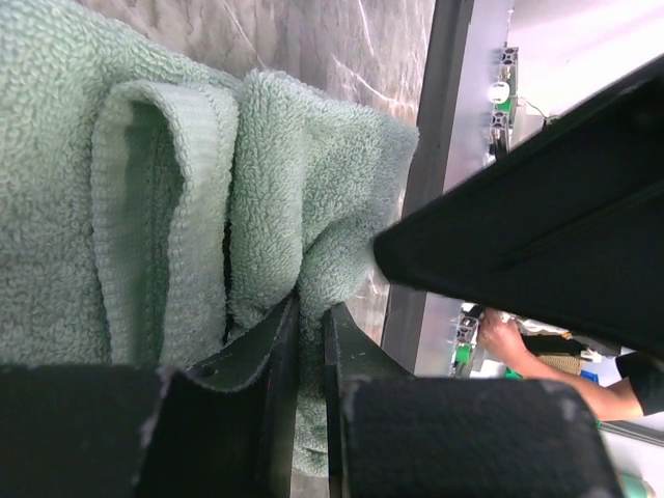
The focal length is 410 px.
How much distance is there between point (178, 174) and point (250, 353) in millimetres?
48

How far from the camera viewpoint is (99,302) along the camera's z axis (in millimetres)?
95

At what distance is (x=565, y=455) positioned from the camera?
0.030m

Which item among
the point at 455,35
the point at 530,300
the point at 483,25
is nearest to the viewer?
the point at 530,300

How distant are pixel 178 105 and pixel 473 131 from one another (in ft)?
1.793

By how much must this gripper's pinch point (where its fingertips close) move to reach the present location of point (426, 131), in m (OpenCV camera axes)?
(0.087, -0.119, 0.190)

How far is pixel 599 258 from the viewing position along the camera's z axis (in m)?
0.095

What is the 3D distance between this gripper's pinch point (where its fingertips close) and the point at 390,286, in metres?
0.177

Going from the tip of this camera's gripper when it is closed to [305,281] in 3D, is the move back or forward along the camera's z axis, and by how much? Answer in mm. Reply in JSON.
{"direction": "back", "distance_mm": 24}

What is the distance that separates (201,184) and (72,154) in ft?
0.083

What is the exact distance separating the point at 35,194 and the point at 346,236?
3.08 inches

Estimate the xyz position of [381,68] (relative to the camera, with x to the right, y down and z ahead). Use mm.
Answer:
(29, -104, 230)

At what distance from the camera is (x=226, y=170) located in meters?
0.102

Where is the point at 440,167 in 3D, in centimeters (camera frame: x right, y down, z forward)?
(10.8, -8.3, 39.8)

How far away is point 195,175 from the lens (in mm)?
86

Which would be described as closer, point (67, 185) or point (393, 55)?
point (67, 185)

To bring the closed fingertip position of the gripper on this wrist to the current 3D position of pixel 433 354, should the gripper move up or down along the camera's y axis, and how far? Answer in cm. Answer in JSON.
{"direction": "down", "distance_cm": 12.1}

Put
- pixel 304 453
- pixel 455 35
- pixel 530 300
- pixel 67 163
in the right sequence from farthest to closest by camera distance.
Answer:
1. pixel 455 35
2. pixel 304 453
3. pixel 530 300
4. pixel 67 163

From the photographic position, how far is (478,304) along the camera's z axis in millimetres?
108

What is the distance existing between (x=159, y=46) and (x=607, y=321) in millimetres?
123

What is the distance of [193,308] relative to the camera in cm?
10.3

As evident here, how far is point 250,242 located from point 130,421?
0.081 m

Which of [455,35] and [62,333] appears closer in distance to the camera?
[62,333]

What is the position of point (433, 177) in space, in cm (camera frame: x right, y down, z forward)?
(9.6, -6.9, 37.9)

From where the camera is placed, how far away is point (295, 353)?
0.401ft

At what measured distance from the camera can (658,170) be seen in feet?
0.295

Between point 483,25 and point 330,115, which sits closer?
point 330,115
